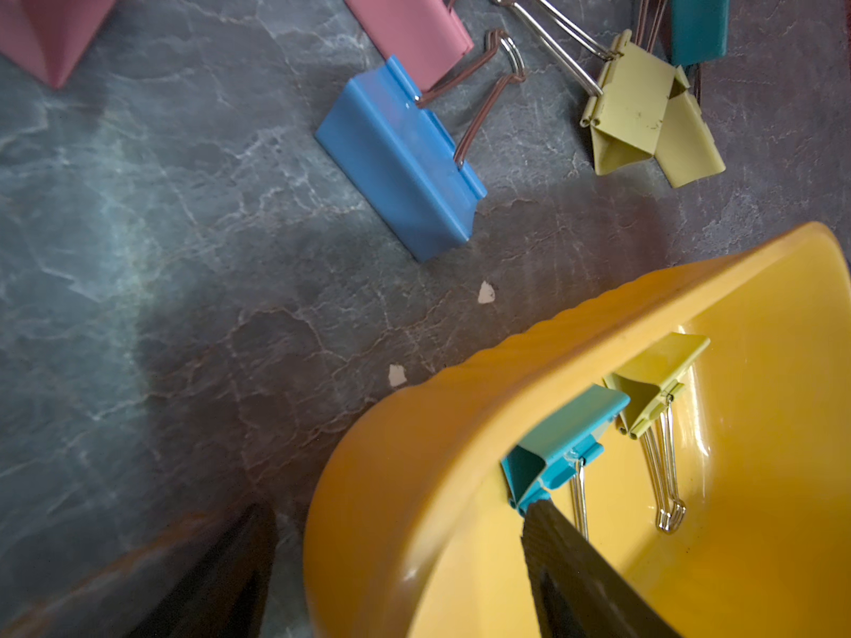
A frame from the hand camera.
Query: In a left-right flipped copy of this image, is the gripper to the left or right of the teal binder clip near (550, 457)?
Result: right
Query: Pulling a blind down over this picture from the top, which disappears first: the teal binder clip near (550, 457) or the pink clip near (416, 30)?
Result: the pink clip
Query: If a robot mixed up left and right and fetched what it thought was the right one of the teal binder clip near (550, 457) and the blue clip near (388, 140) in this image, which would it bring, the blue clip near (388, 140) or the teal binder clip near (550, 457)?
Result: the blue clip
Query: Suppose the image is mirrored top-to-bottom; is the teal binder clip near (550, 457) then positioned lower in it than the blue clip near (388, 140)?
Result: no
